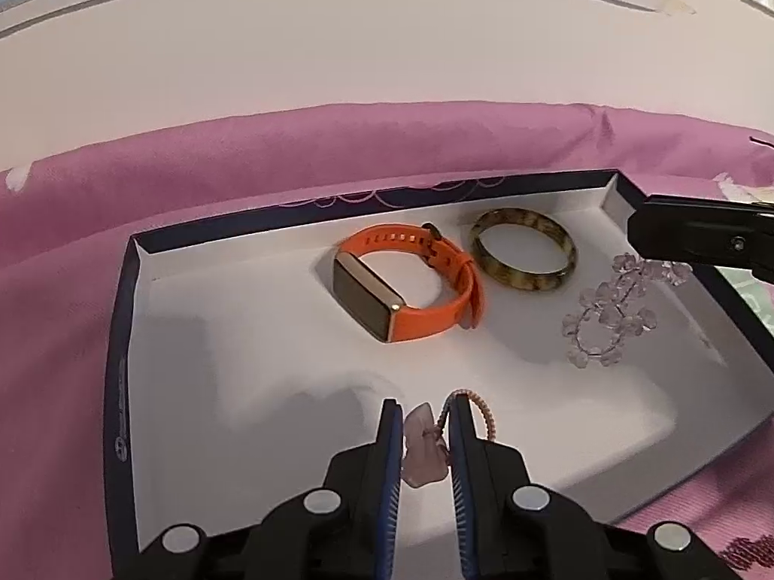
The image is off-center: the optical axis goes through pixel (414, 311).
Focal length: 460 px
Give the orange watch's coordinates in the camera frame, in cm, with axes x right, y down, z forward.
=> (-2.6, -0.1, 19.5)
